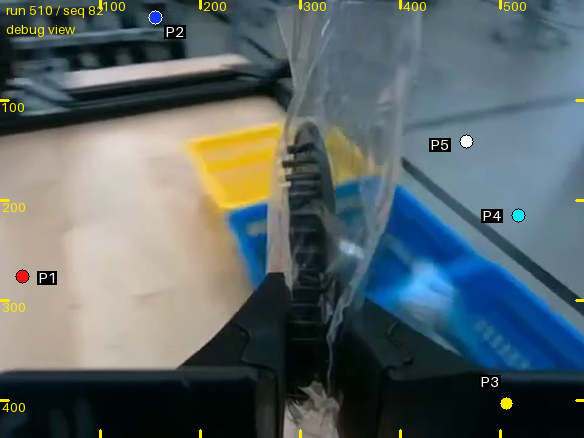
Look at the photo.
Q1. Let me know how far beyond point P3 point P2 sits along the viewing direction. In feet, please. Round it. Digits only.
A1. 6

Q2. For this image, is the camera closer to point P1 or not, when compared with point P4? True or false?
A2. true

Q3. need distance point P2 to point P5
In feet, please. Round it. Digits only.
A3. 6

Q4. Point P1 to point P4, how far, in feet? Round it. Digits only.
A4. 7

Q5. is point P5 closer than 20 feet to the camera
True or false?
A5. true

